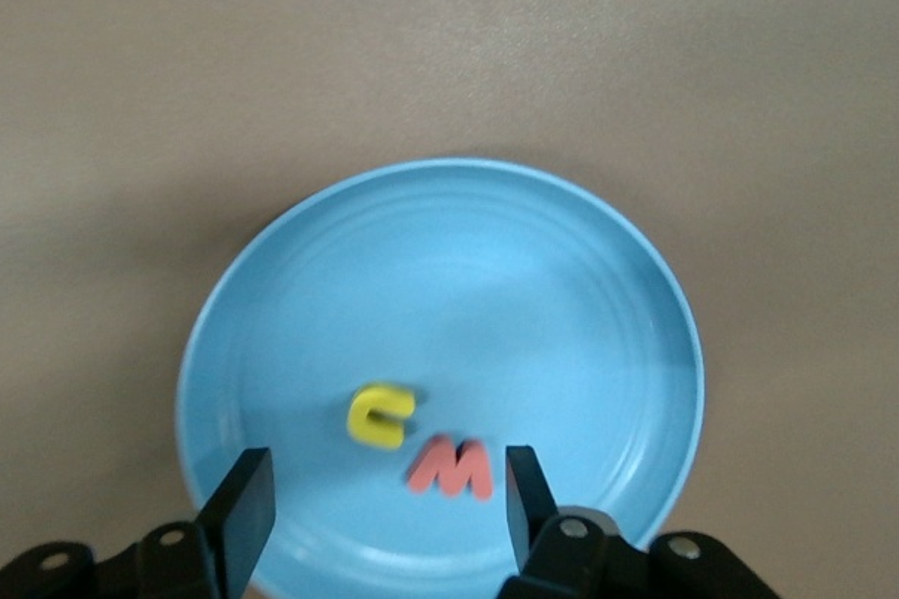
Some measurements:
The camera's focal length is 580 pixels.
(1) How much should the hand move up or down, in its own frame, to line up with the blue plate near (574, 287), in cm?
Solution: 4.1 centimeters up
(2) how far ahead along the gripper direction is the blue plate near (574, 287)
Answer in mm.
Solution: 66 millimeters
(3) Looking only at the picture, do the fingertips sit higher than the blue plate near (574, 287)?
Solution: no
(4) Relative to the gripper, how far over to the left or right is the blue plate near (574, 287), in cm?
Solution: 6.9 centimeters to the right
